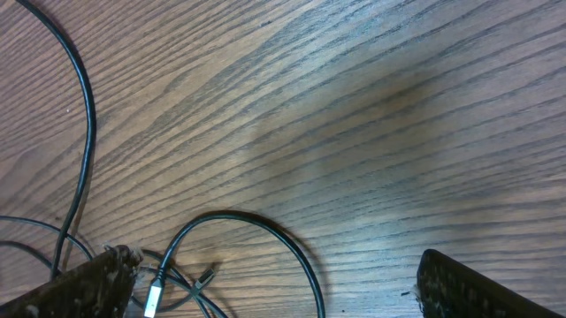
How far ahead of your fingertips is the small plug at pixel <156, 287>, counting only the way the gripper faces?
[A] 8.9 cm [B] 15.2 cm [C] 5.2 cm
A
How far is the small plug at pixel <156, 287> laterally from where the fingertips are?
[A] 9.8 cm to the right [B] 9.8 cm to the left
B
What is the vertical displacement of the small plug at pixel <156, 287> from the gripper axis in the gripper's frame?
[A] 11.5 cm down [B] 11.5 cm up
A
